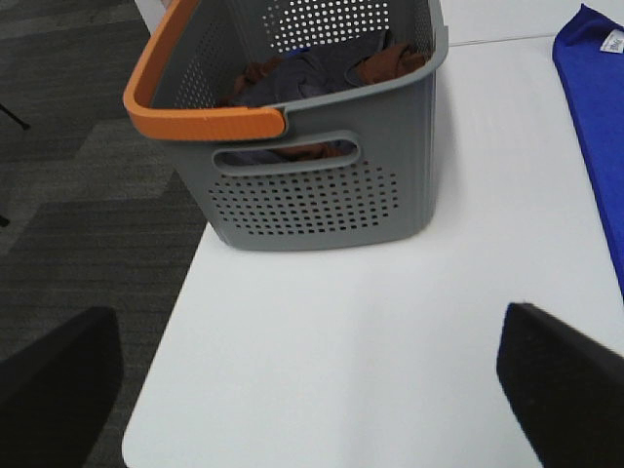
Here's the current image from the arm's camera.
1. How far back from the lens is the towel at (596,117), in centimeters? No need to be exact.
54 cm.
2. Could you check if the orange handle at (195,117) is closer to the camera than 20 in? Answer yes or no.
Yes.
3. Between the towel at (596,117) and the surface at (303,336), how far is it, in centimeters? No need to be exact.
40 cm.
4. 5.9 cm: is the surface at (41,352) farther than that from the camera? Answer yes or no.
Yes.
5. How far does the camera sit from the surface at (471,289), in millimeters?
421 mm.
